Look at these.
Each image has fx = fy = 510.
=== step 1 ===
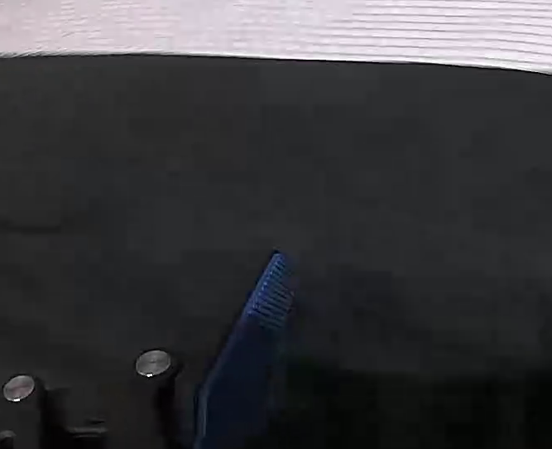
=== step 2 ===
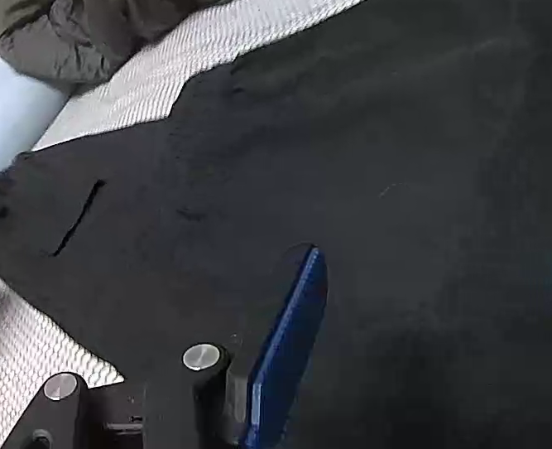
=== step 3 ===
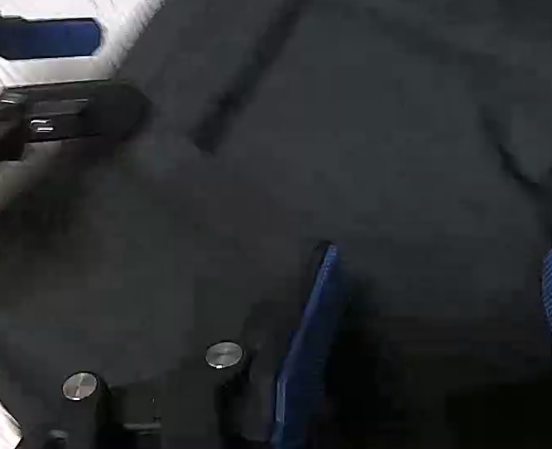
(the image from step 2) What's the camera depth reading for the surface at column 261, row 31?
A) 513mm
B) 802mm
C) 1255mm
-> A) 513mm
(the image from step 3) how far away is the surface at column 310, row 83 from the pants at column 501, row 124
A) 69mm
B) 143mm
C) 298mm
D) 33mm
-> A) 69mm
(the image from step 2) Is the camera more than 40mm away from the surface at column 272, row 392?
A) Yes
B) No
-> A) Yes
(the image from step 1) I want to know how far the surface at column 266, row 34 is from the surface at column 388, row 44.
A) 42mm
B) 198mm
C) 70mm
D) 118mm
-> C) 70mm
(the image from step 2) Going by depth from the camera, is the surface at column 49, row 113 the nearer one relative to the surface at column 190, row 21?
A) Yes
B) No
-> B) No
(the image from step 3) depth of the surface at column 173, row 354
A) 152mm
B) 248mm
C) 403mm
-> A) 152mm
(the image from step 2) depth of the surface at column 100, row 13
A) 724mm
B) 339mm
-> A) 724mm
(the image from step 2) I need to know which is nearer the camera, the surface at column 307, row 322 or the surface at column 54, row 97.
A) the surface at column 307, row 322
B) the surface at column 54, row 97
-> A) the surface at column 307, row 322
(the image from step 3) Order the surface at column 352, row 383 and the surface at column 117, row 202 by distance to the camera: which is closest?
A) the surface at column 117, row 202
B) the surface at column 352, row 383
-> B) the surface at column 352, row 383
